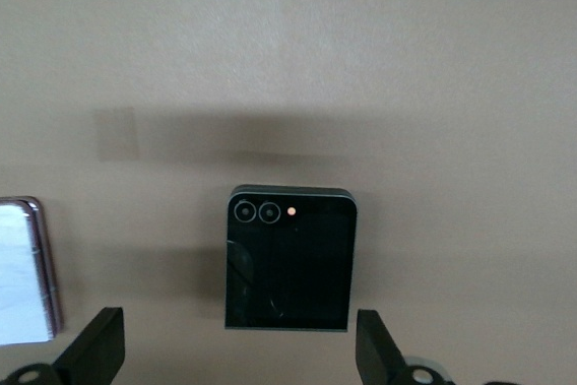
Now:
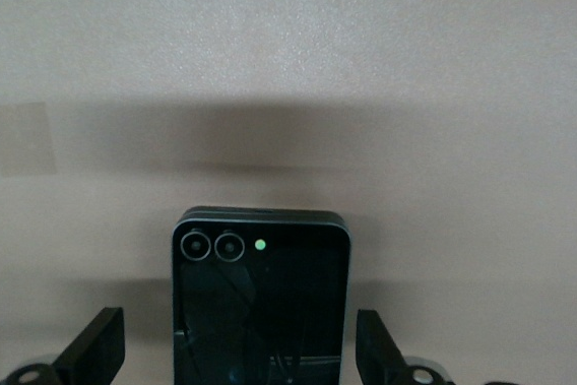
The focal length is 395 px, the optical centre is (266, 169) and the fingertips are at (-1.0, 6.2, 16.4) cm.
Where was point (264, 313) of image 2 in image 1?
[295, 260]
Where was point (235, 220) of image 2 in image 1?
[273, 193]
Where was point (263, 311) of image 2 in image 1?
[295, 259]
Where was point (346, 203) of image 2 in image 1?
[354, 182]
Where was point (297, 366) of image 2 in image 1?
[316, 303]
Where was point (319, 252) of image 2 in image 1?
[333, 217]
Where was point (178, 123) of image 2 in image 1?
[231, 123]
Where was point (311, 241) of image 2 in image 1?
[329, 207]
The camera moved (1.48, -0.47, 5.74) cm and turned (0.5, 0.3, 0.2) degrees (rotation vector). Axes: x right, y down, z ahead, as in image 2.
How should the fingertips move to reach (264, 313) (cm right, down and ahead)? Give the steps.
Same point in image 1: (295, 260)
Lens distortion: small
Without the rotation = (295, 260) rotated by (-0.5, -0.3, -0.2) degrees = (293, 264)
Parallax in y = 264 - 313 = -49 px
Pixels from centre = 264 - 169 = 95 px
Depth = (focal length × move down - pixels from centre × move ahead) / parallax = (395 × (-0.47) - 95 × 5.74) / (-49) = (-185.65 - 545.3) / (-49) = -730.95 / (-49) = 14.9 cm
Right of the camera = (x - centre x) × depth / focal length = (264 - 266) × 14.9 / 395 = -0.1 cm
Down from the camera = (y - centre y) × depth / focal length = (313 - 169) × 14.9 / 395 = 5.4 cm
From the fingertips = (right, down, depth) - fingertips = (-0.1, 5.4, 14.9) - (-1.0, 6.2, 16.4) = (0.9, -0.8, -1.5) cm
Between the fingers? yes
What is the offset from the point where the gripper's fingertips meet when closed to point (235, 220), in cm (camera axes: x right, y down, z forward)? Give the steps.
Same point in image 1: (273, 193)
Lens distortion: small
Without the rotation = (273, 193) rotated by (-0.5, -0.3, -0.2) degrees = (271, 196)
Parallax in x = 271 - 235 = 36 px
Pixels from centre = 271 - 266 = 5 px
Depth = (focal length × move right - pixels from centre × move ahead) / parallax = (395 × 1.48 - 5 × 5.74) / 36 = (584.6 - 28.7) / 36 = 555.9 / 36 = 15.4 cm
Right of the camera = (x - centre x) × depth / focal length = (235 - 266) × 15.4 / 395 = -1.2 cm
Down from the camera = (y - centre y) × depth / focal length = (220 - 169) × 15.4 / 395 = 2.0 cm
From the fingertips = (right, down, depth) - fingertips = (-1.2, 2.0, 15.4) - (-1.0, 6.2, 16.4) = (-0.2, -4.2, -1.0) cm
Between the fingers? no
